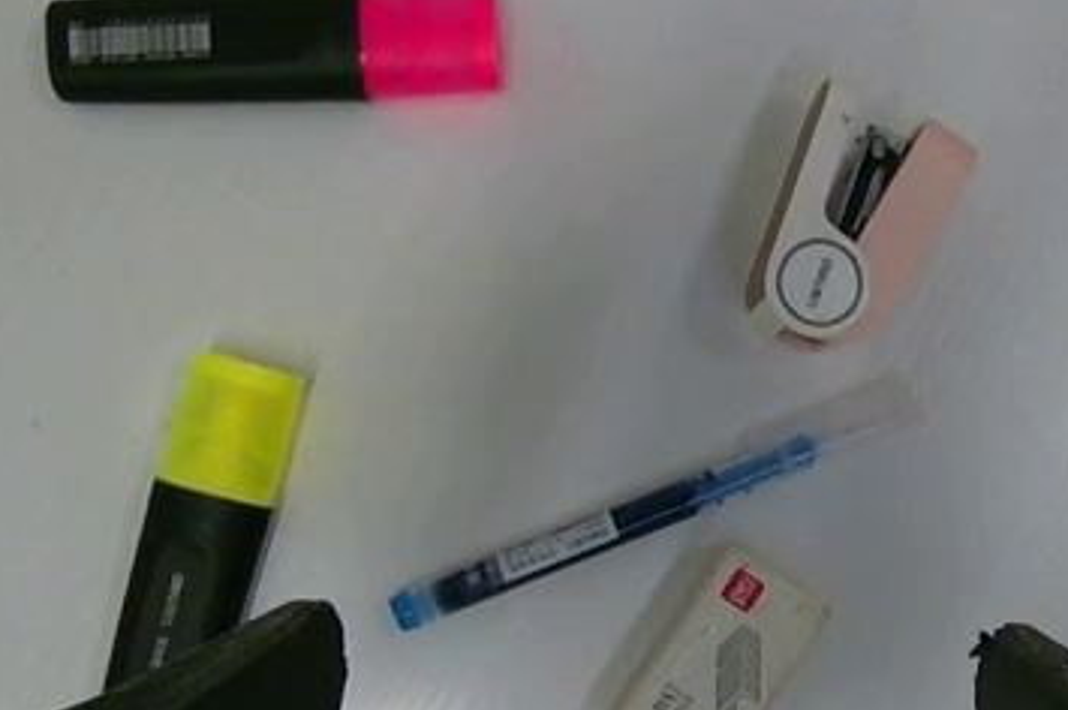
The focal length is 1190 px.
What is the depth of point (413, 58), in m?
0.28
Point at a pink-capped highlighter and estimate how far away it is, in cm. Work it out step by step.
Location: (344, 40)
Edge pixels: (46, 49), (497, 40)
Size in pixels = √((497 - 46)² + (49 - 40)²) = 451 px
True size ≈ 10.4 cm
Depth = focal length · true size / size in pixels = 1190 · 10.4 / 451 = 27.4 cm
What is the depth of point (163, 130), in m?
0.29
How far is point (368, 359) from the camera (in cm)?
29.2
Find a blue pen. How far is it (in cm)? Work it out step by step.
Location: (876, 407)
Edge pixels: (394, 619), (912, 392)
Size in pixels = √((912 - 394)² + (619 - 392)²) = 566 px
True size ≈ 14.3 cm
Depth = focal length · true size / size in pixels = 1190 · 14.3 / 566 = 30.1 cm
